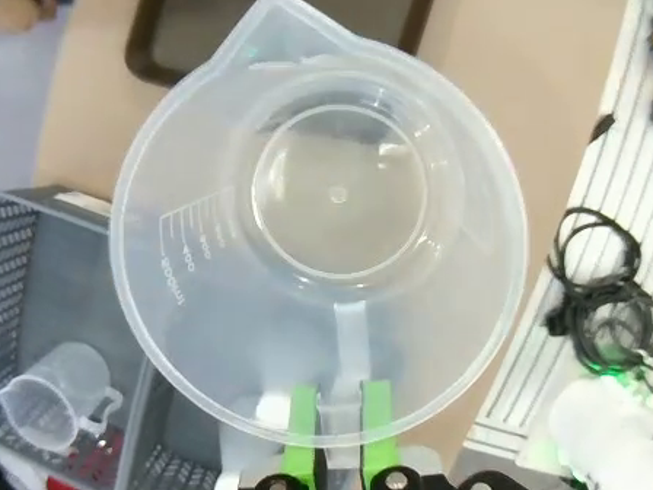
i need the depth for the spot at pixel (426, 0)
In mm, please. No need to be exact. Reply in plain English.

Approximately 485 millimetres.

does the spot at pixel (596, 31) exceed 710 millimetres in distance from the camera
(Y/N)

N

Say the depth of the spot at pixel (214, 432). In mm, please. No need to be exact. Reply in plain English.

Estimated at 622 millimetres.

Which of the spot at pixel (51, 416) and the spot at pixel (21, 136) is the camera farther from? Reply in plain English.

My answer is the spot at pixel (21, 136).

Relative to the camera, is the spot at pixel (38, 95) nearer than the spot at pixel (203, 41)? (Y/N)

N

Using depth, how far is the spot at pixel (214, 432) from the spot at pixel (21, 136) in mm? No need to be exact. Reply in plain English.

It comes to 1322 millimetres.

